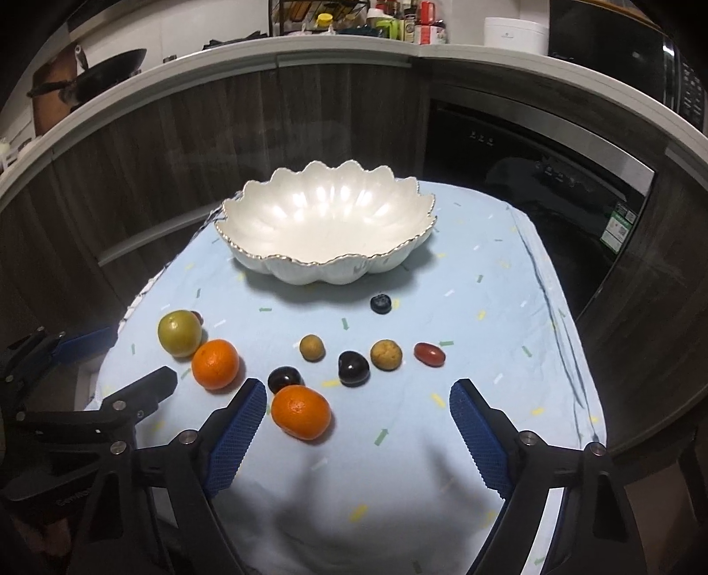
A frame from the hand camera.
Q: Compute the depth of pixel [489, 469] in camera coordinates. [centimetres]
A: Roughly 6.9 centimetres from the viewpoint.
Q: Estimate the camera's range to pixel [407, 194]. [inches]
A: About 15.0 inches.
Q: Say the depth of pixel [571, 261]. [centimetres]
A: About 42.0 centimetres.
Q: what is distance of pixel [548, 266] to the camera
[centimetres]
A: Roughly 33.4 centimetres from the viewpoint.
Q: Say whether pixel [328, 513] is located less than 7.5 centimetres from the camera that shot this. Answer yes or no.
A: No.
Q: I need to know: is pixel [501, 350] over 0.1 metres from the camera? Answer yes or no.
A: Yes.
